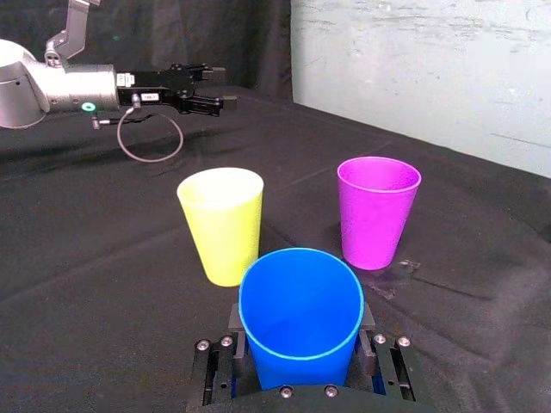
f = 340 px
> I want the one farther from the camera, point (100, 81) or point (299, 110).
point (299, 110)
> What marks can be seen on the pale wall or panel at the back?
Scuffs and scratches
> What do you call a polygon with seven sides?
A heptagon
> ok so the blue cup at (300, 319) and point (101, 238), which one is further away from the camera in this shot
point (101, 238)
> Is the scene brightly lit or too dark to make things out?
Brightly lit
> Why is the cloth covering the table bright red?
It isn't red; it's black.
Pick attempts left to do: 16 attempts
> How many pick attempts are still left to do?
There are 16 pick attempts left to do.
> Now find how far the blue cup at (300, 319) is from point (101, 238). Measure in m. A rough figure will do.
about 0.24 m
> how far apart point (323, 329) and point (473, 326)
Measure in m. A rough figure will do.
about 0.12 m
